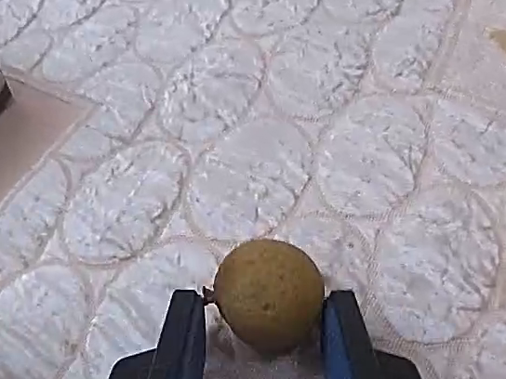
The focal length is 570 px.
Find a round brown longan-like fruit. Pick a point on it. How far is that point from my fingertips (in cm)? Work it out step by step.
Where the fingertips would meet: pixel (255, 322), depth ≈ 12.9 cm
Round brown longan-like fruit: pixel (267, 294), depth ≈ 11.1 cm
Ahead = object depth - fingertip depth = 11.1 - 12.9 = -1.8 cm
Right of the fingertips ≈ 0.2 cm
Down from the fingertips ≈ -1.1 cm
Total distance = √(ahead² + right² + down²) = √((-1.8)² + 0.2² + (-1.1)²) = 2.1 cm
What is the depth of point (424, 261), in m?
0.134
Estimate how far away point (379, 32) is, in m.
0.188
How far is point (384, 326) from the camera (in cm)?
12.5
